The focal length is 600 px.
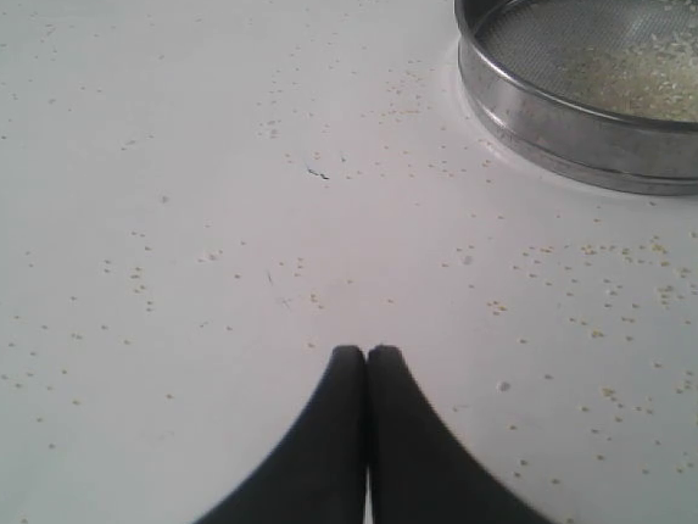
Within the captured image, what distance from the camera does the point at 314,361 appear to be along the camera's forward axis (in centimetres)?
25.1

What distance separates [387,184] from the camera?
1.016 ft

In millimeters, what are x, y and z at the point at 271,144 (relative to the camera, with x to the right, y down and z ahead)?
(-44, -67, 336)

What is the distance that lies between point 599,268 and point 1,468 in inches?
10.09

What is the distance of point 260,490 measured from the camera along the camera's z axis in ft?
0.235

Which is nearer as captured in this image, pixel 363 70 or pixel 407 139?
pixel 407 139

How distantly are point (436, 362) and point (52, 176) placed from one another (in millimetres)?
235

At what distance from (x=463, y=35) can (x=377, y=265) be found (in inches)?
5.15

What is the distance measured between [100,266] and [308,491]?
25.0cm

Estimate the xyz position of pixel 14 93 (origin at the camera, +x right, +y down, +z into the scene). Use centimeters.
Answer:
(-21.5, -10.9, 38.7)

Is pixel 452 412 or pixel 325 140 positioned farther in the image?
pixel 325 140

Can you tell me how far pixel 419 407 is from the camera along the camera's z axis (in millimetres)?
92

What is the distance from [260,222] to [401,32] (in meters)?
0.180

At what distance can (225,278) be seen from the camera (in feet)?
0.922

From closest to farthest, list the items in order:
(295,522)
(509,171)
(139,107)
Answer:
(295,522) < (509,171) < (139,107)

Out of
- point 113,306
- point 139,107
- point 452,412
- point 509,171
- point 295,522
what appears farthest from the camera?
point 139,107

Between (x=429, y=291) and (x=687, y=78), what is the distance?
0.200m

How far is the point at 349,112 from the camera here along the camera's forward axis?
347 mm

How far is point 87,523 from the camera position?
220mm

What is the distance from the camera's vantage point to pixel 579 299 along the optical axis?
25.9 centimetres

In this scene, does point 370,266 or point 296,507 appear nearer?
point 296,507

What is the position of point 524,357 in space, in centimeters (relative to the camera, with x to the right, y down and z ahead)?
(7.1, 3.8, 24.4)

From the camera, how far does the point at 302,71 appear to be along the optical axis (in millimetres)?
376
